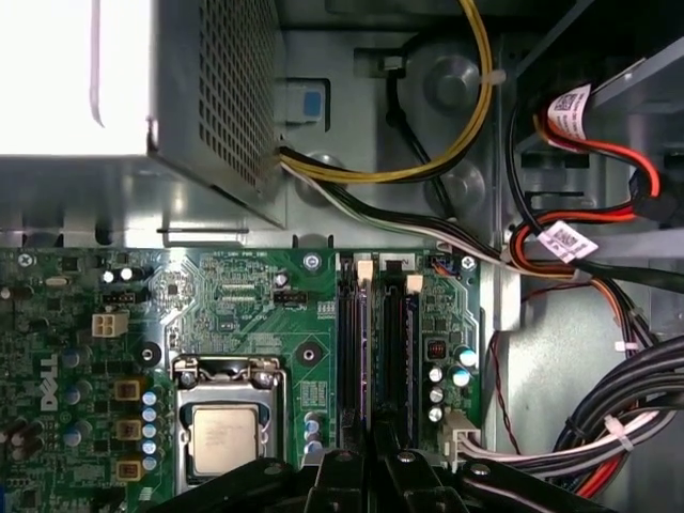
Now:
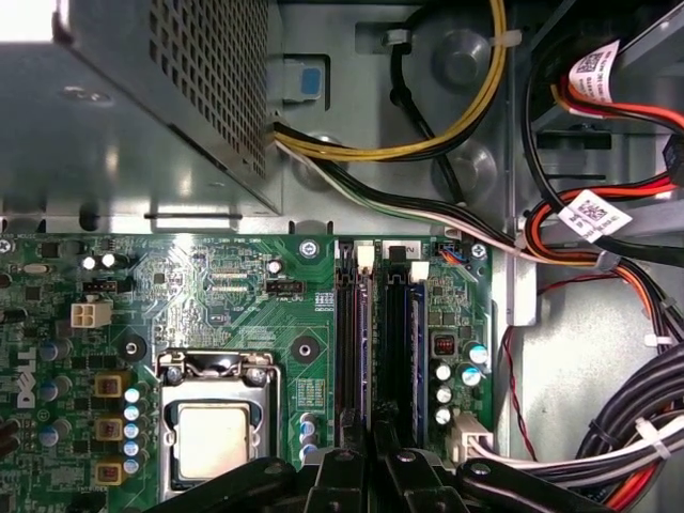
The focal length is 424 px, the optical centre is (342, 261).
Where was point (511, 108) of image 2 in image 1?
[498, 131]
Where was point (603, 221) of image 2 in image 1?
[574, 247]
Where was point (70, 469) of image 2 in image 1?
[91, 467]
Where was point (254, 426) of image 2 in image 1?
[263, 425]
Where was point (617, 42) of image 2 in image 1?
[588, 85]
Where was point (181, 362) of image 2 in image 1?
[194, 367]
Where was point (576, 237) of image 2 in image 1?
[554, 256]
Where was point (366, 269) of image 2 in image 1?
[365, 281]
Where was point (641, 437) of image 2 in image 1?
[609, 432]
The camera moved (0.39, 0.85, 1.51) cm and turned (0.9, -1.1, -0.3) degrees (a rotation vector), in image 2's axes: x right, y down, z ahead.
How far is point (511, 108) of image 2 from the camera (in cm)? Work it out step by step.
Match in image 1: (498, 131)
Lens distortion: small
Corrected for the turn = (498, 131) rotated by (-0.9, 1.1, 0.3) degrees = (507, 138)
Disparity in y = 138 - 108 = 30 px
Pixels from centre = 138 - 261 = -123 px
Depth = (focal length * move down - pixels from centre * move ahead) / disparity = (424 * 0.85 - (-123) * 1.51) / 30 = (360.4 - (-185.73)) / 30 = 546.13 / 30 = 18.2 cm
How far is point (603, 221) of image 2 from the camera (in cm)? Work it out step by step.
Match in image 1: (574, 247)
Lens distortion: small
Corrected for the turn = (574, 247) rotated by (-0.9, 1.1, 0.3) degrees = (585, 255)
Disparity in y = 255 - 221 = 34 px
Pixels from centre = 255 - 261 = -6 px
Depth = (focal length * move down - pixels from centre * move ahead) / disparity = (424 * 0.85 - (-6) * 1.51) / 34 = (360.4 - (-9.06)) / 34 = 369.46 / 34 = 10.9 cm
